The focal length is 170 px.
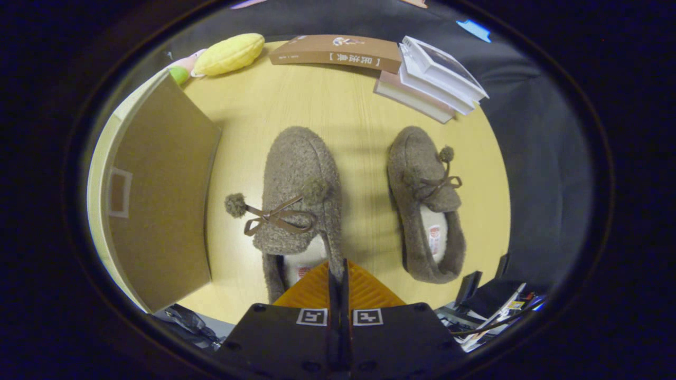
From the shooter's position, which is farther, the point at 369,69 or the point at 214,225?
the point at 369,69

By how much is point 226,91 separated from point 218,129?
12.0 centimetres

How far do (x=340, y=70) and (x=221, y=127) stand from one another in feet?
0.866

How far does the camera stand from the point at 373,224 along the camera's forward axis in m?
0.231

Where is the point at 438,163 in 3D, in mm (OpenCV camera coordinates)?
(117, -46, 183)

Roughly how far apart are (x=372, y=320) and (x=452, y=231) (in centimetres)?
17.9

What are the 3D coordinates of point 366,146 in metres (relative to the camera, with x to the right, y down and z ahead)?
(0.038, -0.086, 0.247)

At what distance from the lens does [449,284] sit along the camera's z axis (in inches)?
9.69

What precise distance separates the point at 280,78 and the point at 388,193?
31.2 centimetres

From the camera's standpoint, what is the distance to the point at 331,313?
70 mm

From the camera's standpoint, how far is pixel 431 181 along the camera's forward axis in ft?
0.556

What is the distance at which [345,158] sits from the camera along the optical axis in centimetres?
23.7

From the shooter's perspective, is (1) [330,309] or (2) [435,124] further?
(2) [435,124]

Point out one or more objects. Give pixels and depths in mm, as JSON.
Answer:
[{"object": "wooden table", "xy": [348, 116], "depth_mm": 250}]

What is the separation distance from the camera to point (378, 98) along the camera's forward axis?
271mm

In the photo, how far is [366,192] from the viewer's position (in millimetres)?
236

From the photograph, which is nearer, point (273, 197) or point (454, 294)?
point (273, 197)

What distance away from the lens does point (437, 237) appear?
190mm
